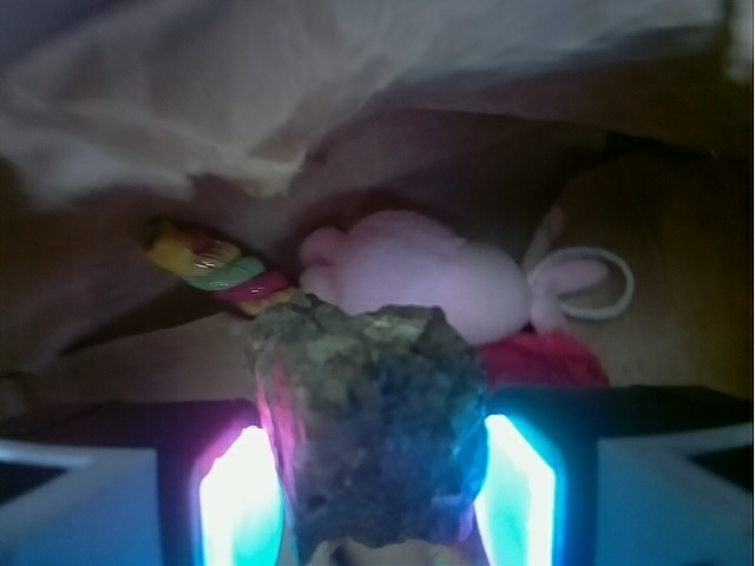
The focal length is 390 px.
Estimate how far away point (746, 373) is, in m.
0.126
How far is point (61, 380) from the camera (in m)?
0.157
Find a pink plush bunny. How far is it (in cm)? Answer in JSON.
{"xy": [399, 258], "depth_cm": 12.7}
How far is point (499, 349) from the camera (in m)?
0.130
